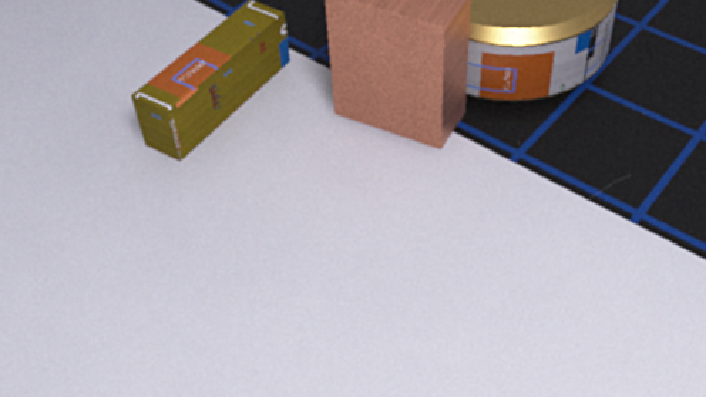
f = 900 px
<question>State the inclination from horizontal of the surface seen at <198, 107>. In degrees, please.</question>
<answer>90</answer>
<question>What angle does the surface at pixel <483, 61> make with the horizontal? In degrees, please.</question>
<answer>90</answer>
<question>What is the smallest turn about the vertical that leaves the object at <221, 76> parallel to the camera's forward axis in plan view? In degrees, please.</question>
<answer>37</answer>
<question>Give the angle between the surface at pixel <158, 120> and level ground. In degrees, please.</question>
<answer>90</answer>
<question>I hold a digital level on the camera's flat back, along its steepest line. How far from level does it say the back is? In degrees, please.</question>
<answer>42</answer>
